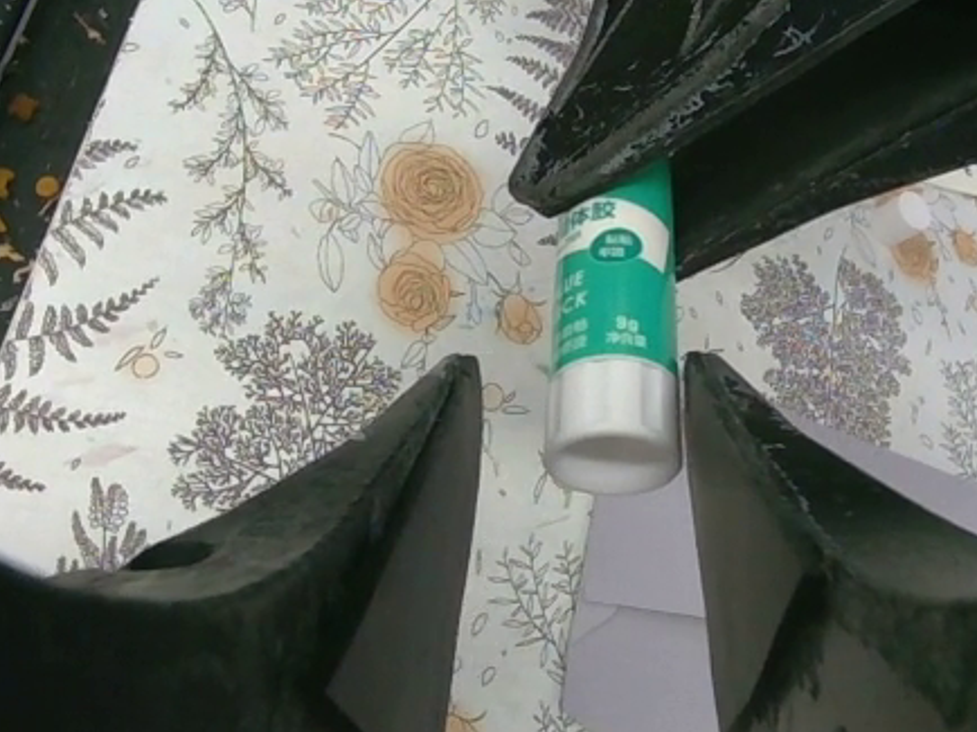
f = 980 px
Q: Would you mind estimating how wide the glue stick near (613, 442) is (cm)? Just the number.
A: 1.7
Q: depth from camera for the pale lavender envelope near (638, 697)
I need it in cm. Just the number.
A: 31.9
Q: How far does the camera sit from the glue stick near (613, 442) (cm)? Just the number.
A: 13.2
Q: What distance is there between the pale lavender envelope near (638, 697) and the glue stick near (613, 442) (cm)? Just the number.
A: 22.2
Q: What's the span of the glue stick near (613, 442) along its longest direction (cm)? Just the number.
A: 4.6
